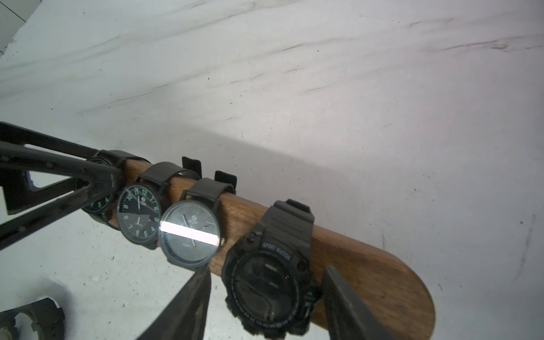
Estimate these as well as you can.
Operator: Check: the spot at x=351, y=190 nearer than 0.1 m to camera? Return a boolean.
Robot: False
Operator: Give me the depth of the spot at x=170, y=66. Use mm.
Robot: 286 mm
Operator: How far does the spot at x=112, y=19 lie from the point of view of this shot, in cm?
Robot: 34.2 cm
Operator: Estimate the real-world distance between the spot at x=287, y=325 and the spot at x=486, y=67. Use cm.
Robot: 32.2 cm
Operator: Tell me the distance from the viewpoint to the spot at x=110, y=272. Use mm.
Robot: 214 mm
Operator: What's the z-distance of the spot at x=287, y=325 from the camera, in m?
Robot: 0.092 m
